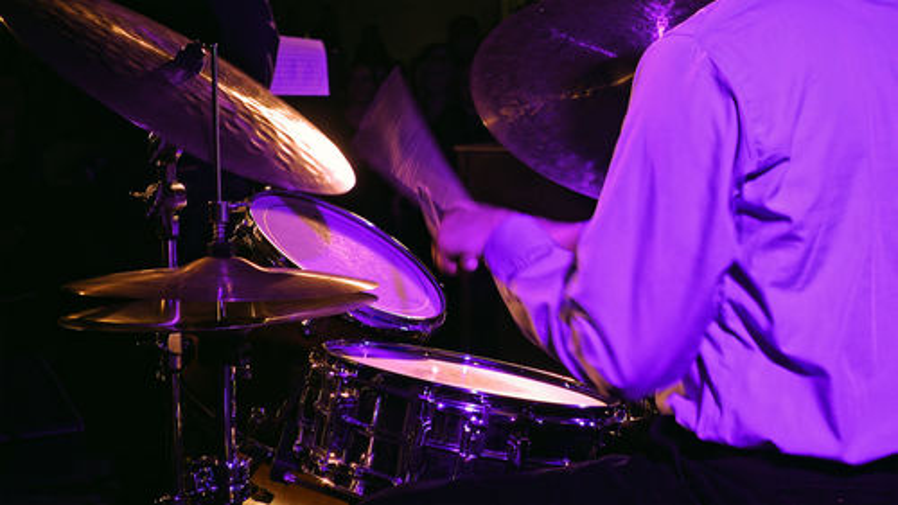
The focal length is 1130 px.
Range to the snare drum seen at (435, 417), in centimeters? A rough figure will do. Leave out the unit.
Answer: 141
Let me know the depth of the drum stand seen at (232, 462). Measure in centimeters. A rough figure will do. Leave out the unit.
Answer: 149
From end to end, how long is the cymbal seen at (207, 315), in centimeters? A rough figure will do. Leave out the unit.
Answer: 38
